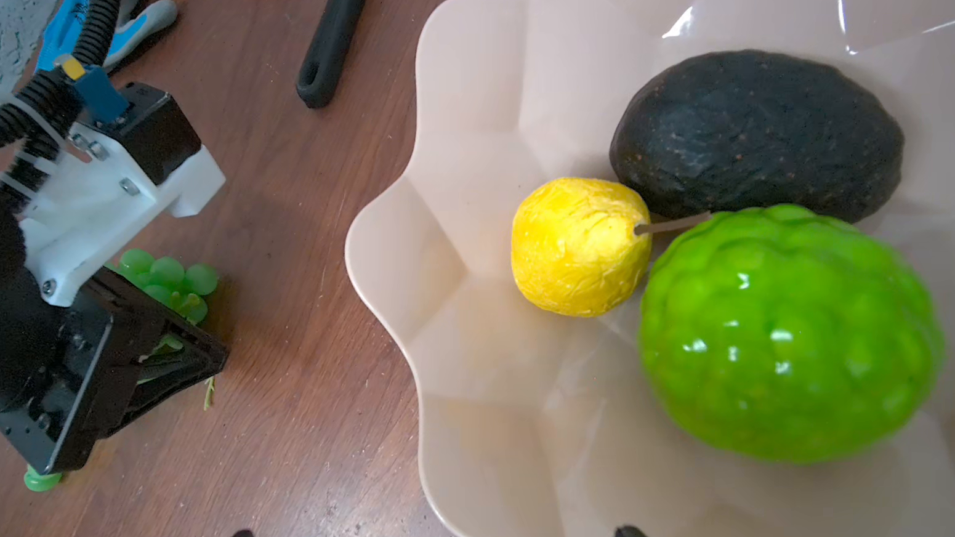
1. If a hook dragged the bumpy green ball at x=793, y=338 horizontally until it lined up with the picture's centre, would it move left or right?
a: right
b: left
b
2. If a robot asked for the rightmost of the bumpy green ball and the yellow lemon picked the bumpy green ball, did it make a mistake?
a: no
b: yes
a
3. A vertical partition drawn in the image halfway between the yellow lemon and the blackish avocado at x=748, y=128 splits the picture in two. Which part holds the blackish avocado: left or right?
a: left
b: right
b
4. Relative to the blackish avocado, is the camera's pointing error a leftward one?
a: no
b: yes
b
